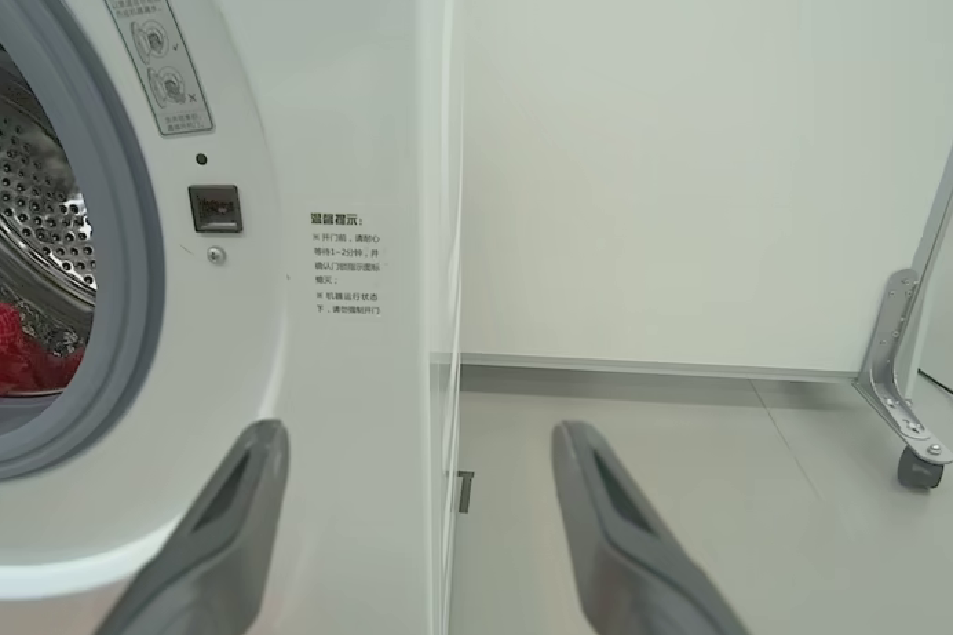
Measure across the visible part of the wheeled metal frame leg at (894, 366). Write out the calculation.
Physical size ≈ 23.3 cm
Edge pixels: (882, 299), (916, 487)
Size in the image = √((916 − 882)² + (487 − 299)²) = 191 px
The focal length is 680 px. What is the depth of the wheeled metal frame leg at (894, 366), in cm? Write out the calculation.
Depth = focal length × physical size / size in the image = 680 × 23.3 / 191 = 83.0 cm
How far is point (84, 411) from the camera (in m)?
0.337
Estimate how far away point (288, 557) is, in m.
0.351
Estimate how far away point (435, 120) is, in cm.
25.4
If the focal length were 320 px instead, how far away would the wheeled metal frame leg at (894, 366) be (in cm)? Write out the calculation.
Depth = focal length × physical size / size in the image = 320 × 23.3 / 191 = 39.0 cm
